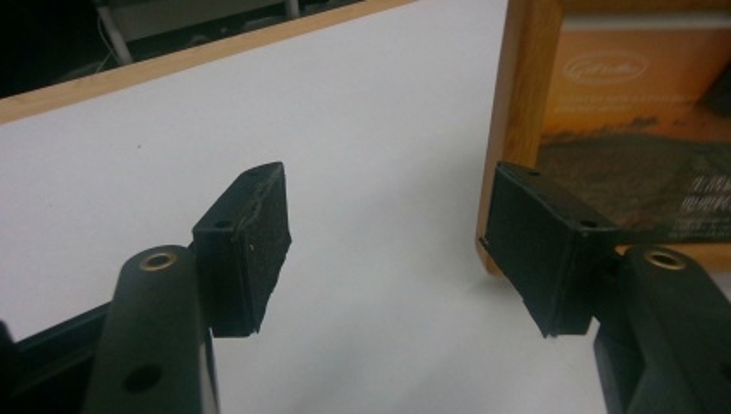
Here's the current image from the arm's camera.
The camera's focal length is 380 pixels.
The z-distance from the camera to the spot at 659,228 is 176mm.
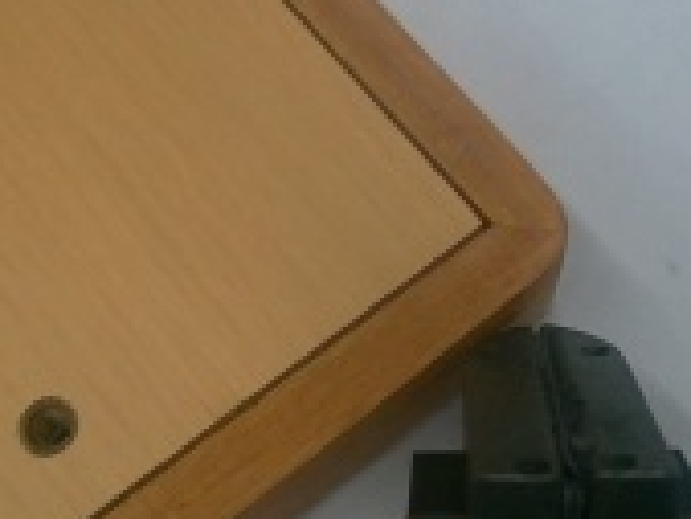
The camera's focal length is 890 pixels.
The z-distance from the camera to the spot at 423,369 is 91mm.
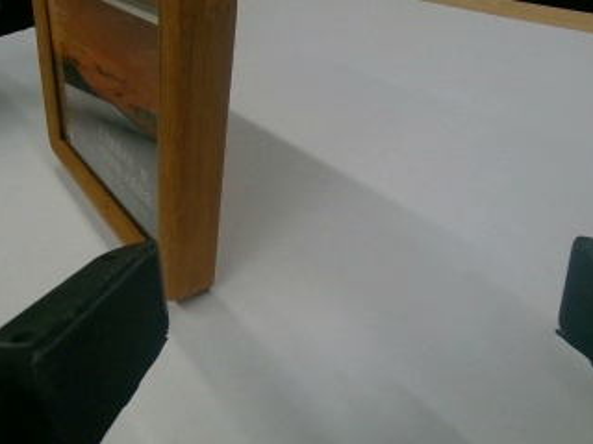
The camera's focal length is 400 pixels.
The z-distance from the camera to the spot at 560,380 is 128mm.
